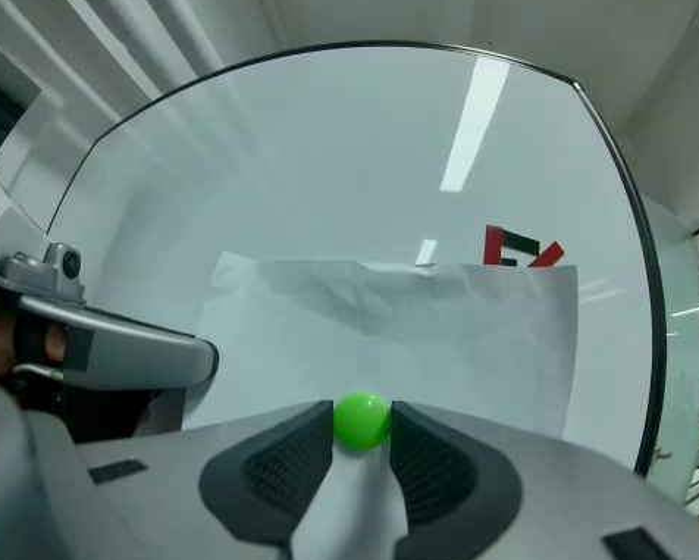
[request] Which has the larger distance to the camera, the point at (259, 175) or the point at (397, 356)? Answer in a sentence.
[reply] Between the point at (397, 356) and the point at (259, 175), the one that lies farther from the camera is the point at (259, 175).
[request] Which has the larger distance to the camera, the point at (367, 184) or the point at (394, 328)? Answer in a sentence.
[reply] Between the point at (394, 328) and the point at (367, 184), the one that lies farther from the camera is the point at (367, 184).
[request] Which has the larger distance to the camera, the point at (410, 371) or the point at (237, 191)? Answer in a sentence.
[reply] Between the point at (237, 191) and the point at (410, 371), the one that lies farther from the camera is the point at (237, 191).
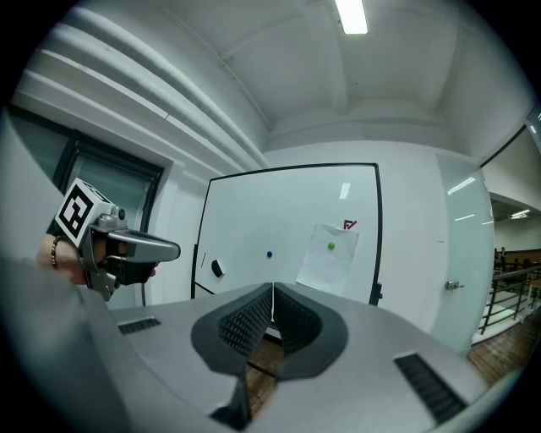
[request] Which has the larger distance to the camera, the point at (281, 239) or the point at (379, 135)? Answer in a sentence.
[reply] Between the point at (379, 135) and the point at (281, 239), the one that lies farther from the camera is the point at (379, 135).
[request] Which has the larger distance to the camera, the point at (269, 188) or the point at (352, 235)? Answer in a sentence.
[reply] Between the point at (352, 235) and the point at (269, 188), the one that lies farther from the camera is the point at (269, 188).
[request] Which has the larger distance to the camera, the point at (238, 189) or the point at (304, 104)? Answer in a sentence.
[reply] Between the point at (304, 104) and the point at (238, 189), the one that lies farther from the camera is the point at (304, 104).
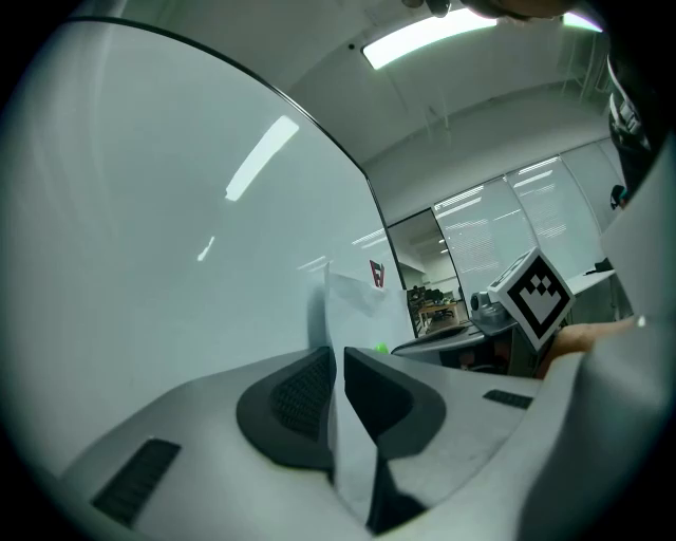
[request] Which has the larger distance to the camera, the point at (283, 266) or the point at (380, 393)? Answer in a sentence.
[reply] Between the point at (380, 393) and the point at (283, 266), the one that lies farther from the camera is the point at (283, 266).
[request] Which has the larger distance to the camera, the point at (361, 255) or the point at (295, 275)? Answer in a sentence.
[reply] Between the point at (295, 275) and the point at (361, 255), the one that lies farther from the camera is the point at (361, 255).
